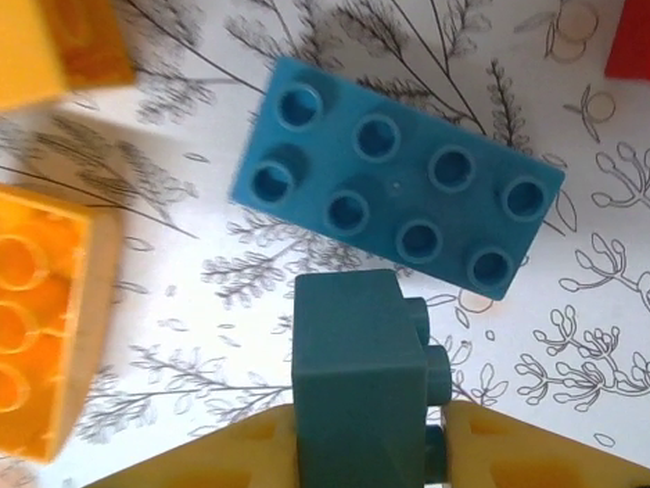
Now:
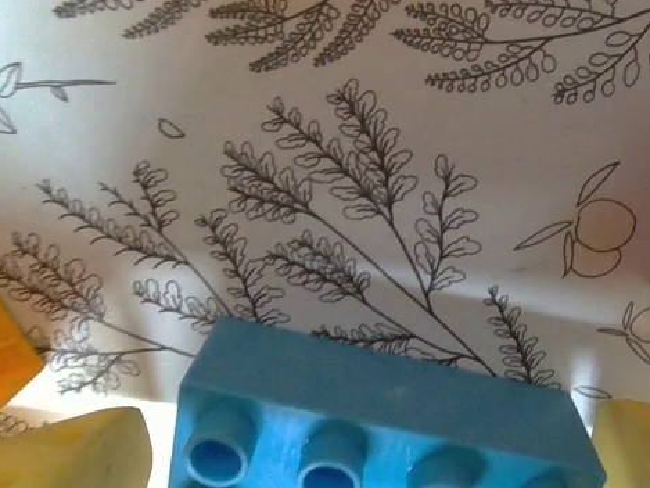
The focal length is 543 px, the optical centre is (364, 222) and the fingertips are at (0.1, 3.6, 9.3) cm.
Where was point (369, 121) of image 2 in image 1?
out of view
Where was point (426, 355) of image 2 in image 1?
[438, 112]
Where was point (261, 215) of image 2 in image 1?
out of view
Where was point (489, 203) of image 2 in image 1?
out of view
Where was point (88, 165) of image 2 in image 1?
out of view
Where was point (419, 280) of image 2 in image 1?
[443, 47]
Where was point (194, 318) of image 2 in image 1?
[268, 56]
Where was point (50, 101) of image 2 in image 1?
out of view
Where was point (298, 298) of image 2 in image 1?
[352, 50]
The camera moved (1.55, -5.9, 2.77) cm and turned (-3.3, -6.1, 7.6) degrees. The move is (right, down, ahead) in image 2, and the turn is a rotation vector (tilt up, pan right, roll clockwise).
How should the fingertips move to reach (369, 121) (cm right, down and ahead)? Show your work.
Same point in image 1: out of view, so can't triangulate
Depth by eye ≈ 8.1 cm
Right of the camera = (x - centre x) · depth / focal length = (369 - 364) · 8.1 / 543 = 0.1 cm
Down from the camera = (y - centre y) · depth / focal length = (121 - 222) · 8.1 / 543 = -1.5 cm
From the fingertips = (right, down, depth) - fingertips = (0.1, -1.5, 8.1) - (0.1, 3.6, 9.3) = (0.0, -5.1, -1.2) cm
Between the fingers? no
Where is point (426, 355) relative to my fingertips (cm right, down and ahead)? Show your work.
Same point in image 1: (438, 112)
Lens distortion: small
With the camera's turn undone = (438, 112) rotated by (3.3, 6.1, -7.6) degrees = (481, 64)
Parallax in y = 64 - 355 = -291 px
Pixels from centre = 64 - 222 = -158 px
Depth = (focal length · move down - pixels from centre · move ahead) / parallax = (543 · (-5.9) - (-158) · 2.77) / (-291) = (-3203.7 - (-437.66)) / (-291) = -2766.04 / (-291) = 9.5 cm
Right of the camera = (x - centre x) · depth / focal length = (426 - 364) · 9.5 / 543 = 1.1 cm
Down from the camera = (y - centre y) · depth / focal length = (355 - 222) · 9.5 / 543 = 2.3 cm
From the fingertips = (right, down, depth) - fingertips = (1.1, 2.3, 9.5) - (0.1, 3.6, 9.3) = (1.0, -1.3, 0.2) cm
Between the fingers? maybe
